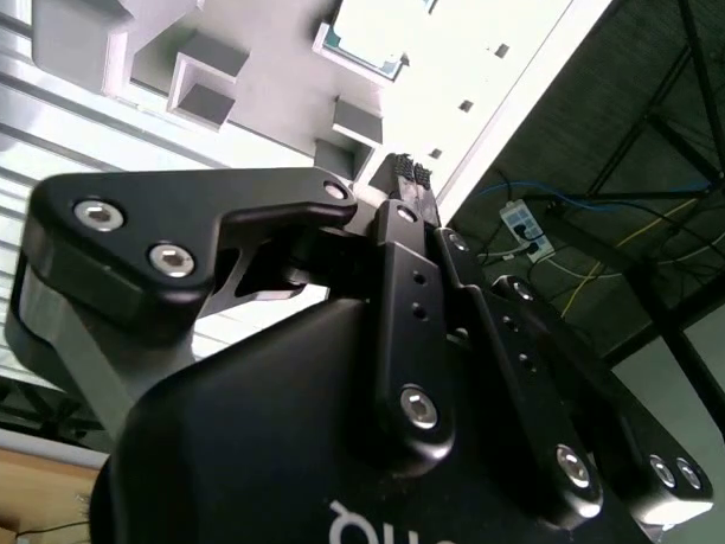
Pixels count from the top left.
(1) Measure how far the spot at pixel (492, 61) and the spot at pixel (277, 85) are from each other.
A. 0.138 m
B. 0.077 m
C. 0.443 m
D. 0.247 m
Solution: A
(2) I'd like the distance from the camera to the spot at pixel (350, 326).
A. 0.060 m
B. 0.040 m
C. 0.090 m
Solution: C
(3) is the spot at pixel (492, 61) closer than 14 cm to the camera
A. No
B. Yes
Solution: A
